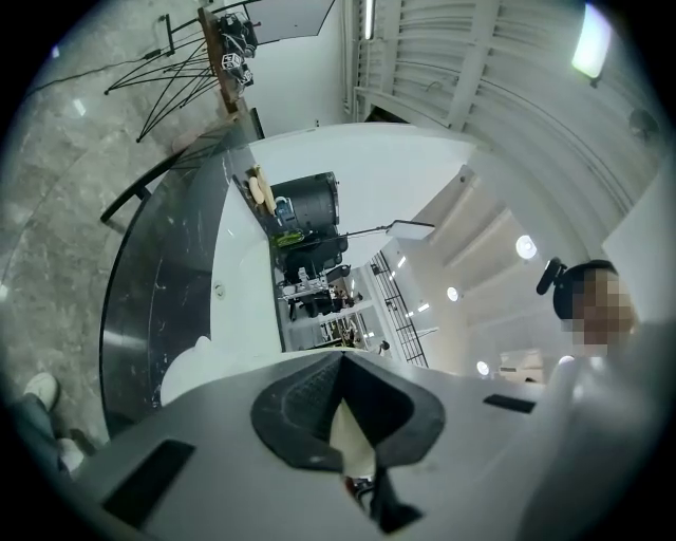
Depth comparison between point (282, 160) and point (480, 329): which is farther? Point (480, 329)
From this vantage point, how far off is point (301, 185)? Roughly 4.4 feet
is point (255, 181) further away than 0.75 feet from cam
Return a boolean. True
